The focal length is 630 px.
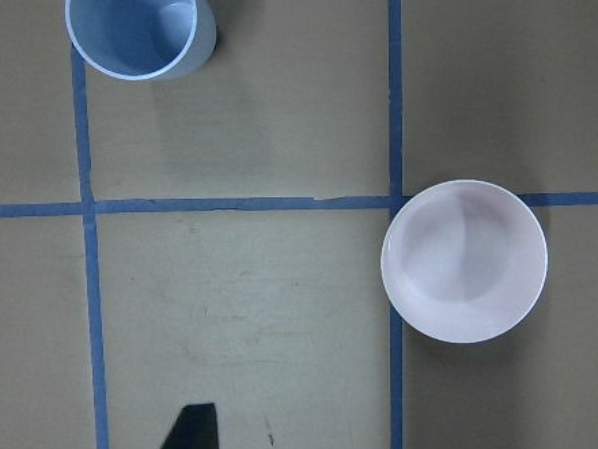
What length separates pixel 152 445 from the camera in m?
0.545

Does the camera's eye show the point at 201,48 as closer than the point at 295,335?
Yes

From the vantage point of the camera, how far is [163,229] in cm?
51.1

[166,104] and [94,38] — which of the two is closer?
[94,38]

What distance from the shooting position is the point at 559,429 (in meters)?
0.507

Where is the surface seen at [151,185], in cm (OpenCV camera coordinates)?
(-11.5, -3.1, 50.6)

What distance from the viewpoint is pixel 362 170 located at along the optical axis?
487 millimetres

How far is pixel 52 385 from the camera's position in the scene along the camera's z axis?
1.783ft

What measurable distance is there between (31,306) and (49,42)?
210 mm

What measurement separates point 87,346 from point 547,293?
0.372 m

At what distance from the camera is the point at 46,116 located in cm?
50.5

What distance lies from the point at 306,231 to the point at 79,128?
0.194 m

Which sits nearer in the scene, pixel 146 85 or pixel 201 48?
pixel 201 48

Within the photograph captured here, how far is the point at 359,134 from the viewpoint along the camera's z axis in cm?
48.2

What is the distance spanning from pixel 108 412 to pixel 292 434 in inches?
6.01

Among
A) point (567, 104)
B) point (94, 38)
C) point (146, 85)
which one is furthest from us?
point (146, 85)

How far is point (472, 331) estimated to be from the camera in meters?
0.467

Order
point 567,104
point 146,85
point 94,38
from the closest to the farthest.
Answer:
point 94,38
point 567,104
point 146,85

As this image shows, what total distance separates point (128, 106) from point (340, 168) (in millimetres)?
171

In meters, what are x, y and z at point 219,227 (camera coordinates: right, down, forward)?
(-0.062, 0.002, 0.506)

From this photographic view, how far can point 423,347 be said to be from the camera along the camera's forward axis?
50.7 cm

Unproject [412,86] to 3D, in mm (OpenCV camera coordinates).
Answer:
(87, -106, 472)
